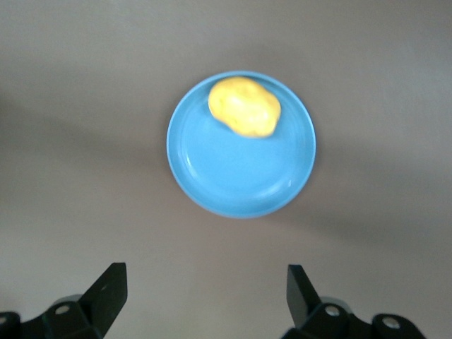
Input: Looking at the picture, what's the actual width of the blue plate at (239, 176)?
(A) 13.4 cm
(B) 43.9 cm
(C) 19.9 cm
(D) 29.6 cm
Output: C
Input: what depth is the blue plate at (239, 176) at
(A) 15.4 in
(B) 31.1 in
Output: A
